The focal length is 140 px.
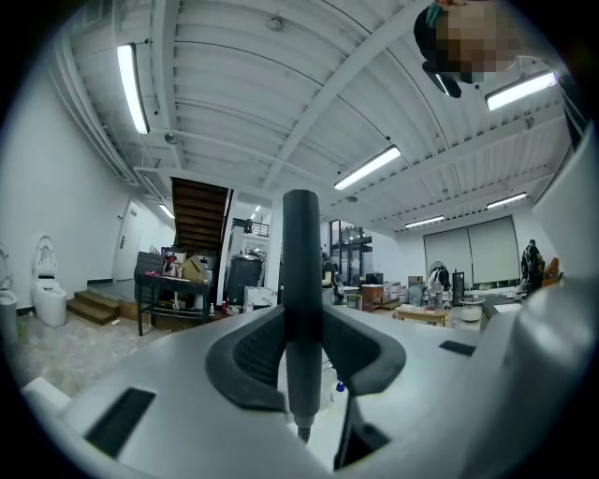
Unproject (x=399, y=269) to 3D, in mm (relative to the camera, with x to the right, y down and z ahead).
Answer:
(4068, 1278, 4951)

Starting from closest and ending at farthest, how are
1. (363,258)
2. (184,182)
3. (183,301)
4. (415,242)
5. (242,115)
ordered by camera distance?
(242,115) < (183,301) < (184,182) < (415,242) < (363,258)

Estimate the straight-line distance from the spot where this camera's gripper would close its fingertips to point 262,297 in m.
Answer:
2.070

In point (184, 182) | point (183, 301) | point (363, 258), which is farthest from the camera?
point (363, 258)

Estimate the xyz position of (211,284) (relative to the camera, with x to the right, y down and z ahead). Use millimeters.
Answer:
(-1739, 928, 2478)

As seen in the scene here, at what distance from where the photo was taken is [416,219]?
3801 mm

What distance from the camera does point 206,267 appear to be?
272.8cm

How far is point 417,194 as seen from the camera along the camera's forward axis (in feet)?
8.450

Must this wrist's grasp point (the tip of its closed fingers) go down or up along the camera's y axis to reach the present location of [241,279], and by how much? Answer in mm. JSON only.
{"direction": "down", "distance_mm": 705}

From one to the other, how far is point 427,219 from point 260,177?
14.871 feet

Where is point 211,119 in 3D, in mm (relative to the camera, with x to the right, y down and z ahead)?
(-1120, -1540, 1308)

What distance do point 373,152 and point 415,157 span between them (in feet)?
2.335

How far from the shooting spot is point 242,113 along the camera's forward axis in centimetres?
130.3

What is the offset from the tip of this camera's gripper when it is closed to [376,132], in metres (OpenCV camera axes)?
(1.001, -1.438, 1.324)

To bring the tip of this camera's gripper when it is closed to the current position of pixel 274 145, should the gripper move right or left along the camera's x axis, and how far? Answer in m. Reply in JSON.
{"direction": "left", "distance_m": 0.367}

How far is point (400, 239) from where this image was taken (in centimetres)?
516.0

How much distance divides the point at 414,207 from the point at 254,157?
4042 mm

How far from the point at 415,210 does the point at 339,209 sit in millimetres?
2213

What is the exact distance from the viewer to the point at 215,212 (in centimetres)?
313.3

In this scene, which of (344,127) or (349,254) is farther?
(349,254)

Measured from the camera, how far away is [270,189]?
9.317ft

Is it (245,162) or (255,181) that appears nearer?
(245,162)

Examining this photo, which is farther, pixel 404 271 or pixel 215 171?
pixel 404 271

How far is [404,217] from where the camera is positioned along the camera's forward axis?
148.77 inches

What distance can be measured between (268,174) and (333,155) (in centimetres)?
120.6

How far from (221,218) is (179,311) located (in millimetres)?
2292

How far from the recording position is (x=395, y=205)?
3.221 m
